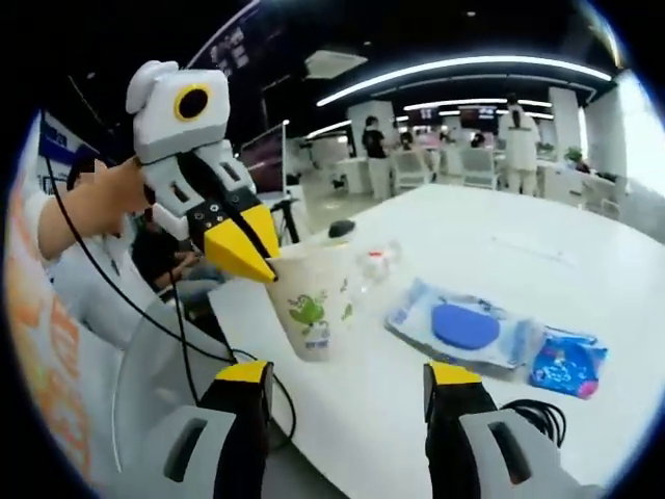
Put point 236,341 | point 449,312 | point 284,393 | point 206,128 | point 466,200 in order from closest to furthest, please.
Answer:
point 206,128 → point 284,393 → point 449,312 → point 236,341 → point 466,200

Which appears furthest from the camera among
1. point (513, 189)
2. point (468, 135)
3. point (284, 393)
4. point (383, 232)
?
point (468, 135)

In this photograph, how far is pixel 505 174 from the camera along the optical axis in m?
2.043

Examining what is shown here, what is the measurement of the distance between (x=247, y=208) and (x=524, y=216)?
814 mm

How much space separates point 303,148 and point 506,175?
13.915ft

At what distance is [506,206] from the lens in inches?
26.18

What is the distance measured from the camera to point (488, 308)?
285 mm

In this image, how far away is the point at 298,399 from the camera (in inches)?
9.25

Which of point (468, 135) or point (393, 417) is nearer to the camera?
point (393, 417)

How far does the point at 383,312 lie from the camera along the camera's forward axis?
0.350 meters

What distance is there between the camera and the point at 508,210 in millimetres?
623

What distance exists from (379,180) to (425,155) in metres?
0.969

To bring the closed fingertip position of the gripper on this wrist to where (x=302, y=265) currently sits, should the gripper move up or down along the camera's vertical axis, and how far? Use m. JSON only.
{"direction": "up", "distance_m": 0.052}

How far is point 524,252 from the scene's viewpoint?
395 mm

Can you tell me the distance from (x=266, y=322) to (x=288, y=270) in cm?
30.4

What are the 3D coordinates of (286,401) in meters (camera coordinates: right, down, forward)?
(-0.074, 0.181, 0.233)

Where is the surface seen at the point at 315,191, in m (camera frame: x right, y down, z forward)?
(-0.640, -1.538, 4.736)

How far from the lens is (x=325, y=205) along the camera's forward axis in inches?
154.49

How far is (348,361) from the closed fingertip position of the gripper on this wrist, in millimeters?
172

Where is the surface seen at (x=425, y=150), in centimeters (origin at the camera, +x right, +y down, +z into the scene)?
(114.2, -154.5, 265.6)

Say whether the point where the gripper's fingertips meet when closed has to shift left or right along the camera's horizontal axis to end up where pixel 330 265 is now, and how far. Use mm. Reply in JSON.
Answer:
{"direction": "left", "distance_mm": 19}

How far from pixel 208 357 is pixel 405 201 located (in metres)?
0.877

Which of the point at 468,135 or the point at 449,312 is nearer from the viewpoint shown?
the point at 449,312

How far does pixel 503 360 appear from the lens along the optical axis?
0.640ft

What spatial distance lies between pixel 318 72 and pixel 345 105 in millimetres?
2073

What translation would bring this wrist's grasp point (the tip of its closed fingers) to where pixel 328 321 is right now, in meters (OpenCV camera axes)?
(-0.021, -0.016, 0.008)

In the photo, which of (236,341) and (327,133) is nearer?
(236,341)
